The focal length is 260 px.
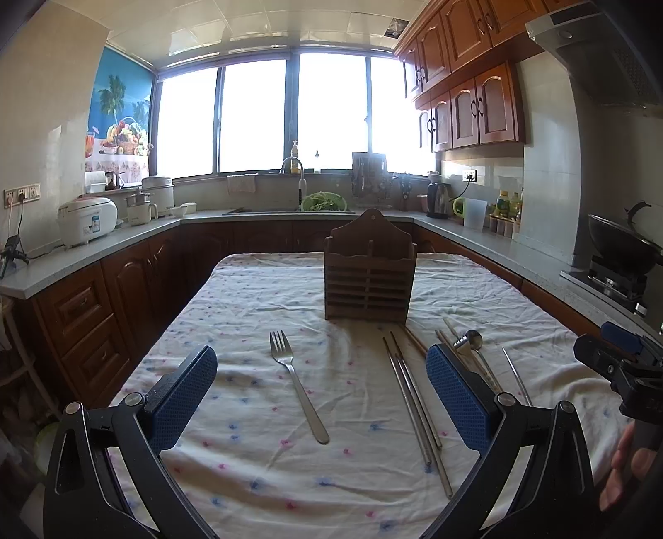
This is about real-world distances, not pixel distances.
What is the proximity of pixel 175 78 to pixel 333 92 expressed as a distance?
5.105ft

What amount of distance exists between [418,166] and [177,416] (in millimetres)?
2365

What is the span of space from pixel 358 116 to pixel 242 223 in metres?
1.394

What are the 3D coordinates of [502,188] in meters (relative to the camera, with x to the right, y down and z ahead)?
(1.122, -0.510, 1.203)

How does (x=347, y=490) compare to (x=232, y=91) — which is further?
(x=232, y=91)

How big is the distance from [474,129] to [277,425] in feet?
5.008

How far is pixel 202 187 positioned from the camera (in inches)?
73.72

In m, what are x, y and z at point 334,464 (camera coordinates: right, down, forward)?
(0.014, 0.172, 0.182)

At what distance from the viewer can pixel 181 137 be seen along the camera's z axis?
6.157 ft

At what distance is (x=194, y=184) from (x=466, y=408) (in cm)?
224.0

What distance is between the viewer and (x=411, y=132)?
74.71 inches

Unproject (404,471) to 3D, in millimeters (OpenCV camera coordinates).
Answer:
(77, 178, 168)

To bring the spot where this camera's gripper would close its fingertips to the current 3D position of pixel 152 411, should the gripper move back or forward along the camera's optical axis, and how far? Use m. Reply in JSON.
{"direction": "back", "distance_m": 0.073}

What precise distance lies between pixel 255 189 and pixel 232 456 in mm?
1925

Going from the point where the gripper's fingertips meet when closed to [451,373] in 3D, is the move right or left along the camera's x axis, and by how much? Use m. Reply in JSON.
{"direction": "right", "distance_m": 0.051}

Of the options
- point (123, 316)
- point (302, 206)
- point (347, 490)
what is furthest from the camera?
point (302, 206)

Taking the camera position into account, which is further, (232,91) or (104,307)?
(232,91)

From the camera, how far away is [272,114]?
187.6cm

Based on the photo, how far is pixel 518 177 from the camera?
1041 millimetres

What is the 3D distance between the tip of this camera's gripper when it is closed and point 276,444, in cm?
15.3

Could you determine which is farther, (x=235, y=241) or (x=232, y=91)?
(x=232, y=91)

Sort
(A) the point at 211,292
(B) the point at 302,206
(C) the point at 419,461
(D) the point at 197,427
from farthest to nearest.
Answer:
(B) the point at 302,206 > (A) the point at 211,292 > (D) the point at 197,427 > (C) the point at 419,461

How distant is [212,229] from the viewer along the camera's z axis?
1.428 meters

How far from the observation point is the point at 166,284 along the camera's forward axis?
4.142 ft

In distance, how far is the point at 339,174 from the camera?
1.902 metres

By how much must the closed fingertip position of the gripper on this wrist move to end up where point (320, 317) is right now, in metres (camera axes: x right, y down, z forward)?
(0.003, 0.045, 0.311)

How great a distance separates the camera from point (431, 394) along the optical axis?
26.0 cm
